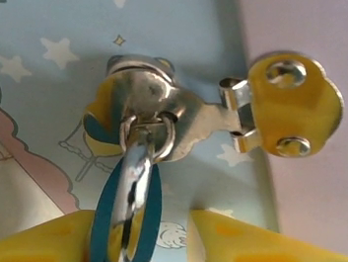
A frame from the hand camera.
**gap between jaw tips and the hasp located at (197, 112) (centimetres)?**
4.5 cm.

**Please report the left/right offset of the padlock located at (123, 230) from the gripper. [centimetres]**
Left by 0.4 cm.

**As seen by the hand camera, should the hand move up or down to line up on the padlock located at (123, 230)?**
Up.

